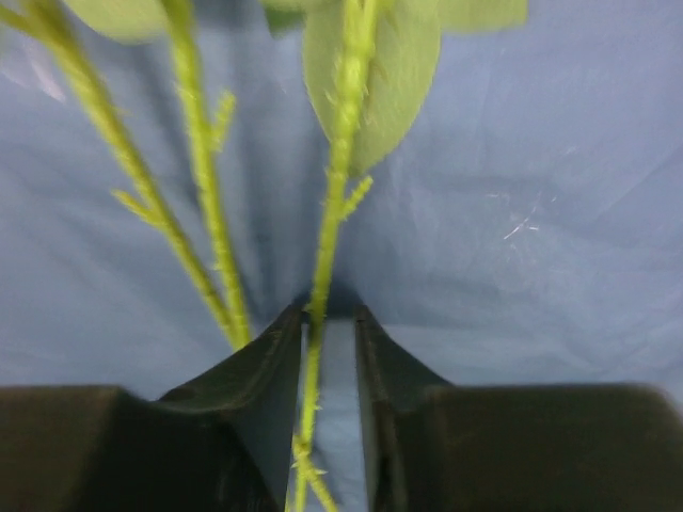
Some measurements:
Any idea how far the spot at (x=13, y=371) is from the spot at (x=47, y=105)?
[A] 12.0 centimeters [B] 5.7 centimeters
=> A
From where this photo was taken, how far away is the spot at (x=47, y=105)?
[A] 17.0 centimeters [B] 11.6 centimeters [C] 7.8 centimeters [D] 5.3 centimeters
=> B
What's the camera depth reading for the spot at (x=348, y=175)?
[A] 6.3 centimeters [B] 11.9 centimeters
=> B
